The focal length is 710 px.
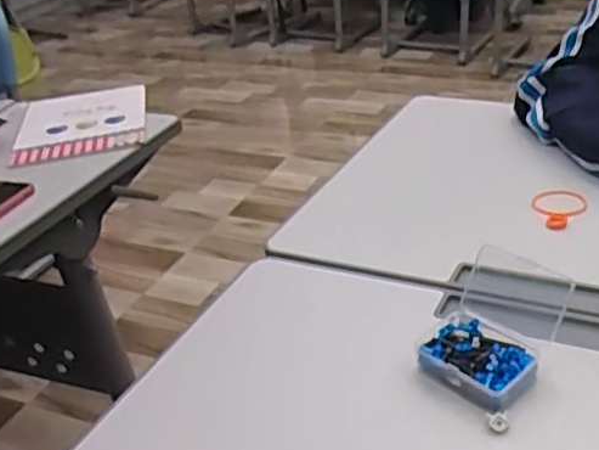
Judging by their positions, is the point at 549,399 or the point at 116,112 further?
the point at 116,112

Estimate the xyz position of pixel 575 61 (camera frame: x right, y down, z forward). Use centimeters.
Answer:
(38.7, -23.0, 96.4)

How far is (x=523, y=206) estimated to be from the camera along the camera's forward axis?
79.6cm

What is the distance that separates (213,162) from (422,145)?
150.0cm

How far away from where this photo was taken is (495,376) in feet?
1.83

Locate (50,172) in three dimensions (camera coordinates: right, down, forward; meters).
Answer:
(-0.347, -0.073, 1.057)

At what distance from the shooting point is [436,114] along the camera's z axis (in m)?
1.04

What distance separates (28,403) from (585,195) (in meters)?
1.26

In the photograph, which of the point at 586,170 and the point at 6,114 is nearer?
the point at 586,170

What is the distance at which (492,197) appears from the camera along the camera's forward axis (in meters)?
0.82

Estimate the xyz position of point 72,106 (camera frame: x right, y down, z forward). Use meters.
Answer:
(-0.358, -0.188, 1.198)

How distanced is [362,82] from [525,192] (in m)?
2.04

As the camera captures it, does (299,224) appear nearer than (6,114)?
Yes

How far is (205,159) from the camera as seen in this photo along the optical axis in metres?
2.37

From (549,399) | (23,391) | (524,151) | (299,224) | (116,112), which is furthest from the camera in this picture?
(23,391)

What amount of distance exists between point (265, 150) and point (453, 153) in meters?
1.57

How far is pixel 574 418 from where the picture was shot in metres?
0.53

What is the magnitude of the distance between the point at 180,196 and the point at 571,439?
1.80 metres

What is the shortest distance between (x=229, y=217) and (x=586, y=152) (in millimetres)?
1346

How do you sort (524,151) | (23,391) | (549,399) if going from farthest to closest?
(23,391), (524,151), (549,399)

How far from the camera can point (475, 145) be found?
94.2 centimetres

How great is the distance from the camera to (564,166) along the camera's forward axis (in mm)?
860

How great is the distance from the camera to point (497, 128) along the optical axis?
98.7 centimetres
